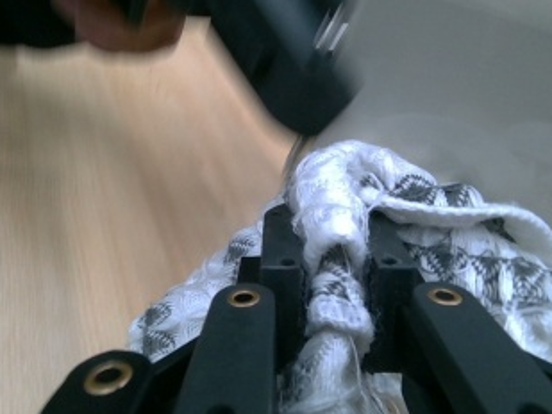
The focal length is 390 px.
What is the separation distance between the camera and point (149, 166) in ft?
0.924

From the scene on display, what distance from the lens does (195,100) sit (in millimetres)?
362

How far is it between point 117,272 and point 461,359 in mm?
198

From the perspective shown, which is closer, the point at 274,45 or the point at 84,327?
the point at 274,45

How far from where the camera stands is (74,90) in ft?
1.082

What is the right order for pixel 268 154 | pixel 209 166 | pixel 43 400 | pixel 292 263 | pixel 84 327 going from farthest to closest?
pixel 268 154
pixel 209 166
pixel 84 327
pixel 43 400
pixel 292 263

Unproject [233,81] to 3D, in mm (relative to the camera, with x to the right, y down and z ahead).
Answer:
(-44, -131, 405)

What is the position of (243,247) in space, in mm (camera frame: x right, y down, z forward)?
(-8, 10, 101)

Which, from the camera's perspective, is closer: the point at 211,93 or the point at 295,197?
the point at 295,197

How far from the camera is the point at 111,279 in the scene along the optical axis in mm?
211

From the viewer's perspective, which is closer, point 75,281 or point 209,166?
point 75,281

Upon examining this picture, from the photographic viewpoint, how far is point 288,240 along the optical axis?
83mm

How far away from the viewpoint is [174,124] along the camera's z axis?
326 millimetres

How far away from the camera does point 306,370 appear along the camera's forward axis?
6.9 centimetres

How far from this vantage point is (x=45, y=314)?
18.9 cm

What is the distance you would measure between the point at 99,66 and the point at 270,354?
38.3 cm

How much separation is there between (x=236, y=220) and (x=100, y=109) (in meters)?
0.156

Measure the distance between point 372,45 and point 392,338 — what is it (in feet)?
0.224

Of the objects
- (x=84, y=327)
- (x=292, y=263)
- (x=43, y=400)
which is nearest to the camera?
(x=292, y=263)

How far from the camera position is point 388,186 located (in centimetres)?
9.5

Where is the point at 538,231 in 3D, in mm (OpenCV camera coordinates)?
(64, 6, 92)

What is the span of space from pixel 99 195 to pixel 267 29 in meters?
0.202
